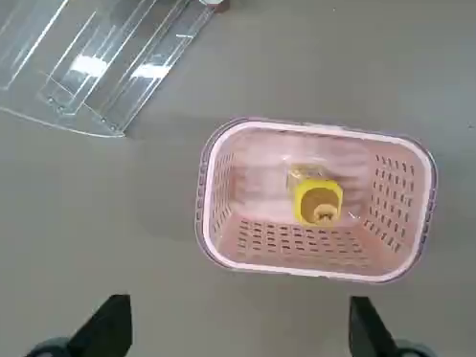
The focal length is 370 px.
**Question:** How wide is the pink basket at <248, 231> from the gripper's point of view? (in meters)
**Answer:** Just about 0.198 m.

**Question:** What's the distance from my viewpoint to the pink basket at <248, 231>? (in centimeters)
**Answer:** About 59.8 cm.

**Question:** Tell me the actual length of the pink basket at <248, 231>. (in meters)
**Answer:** About 0.297 m.

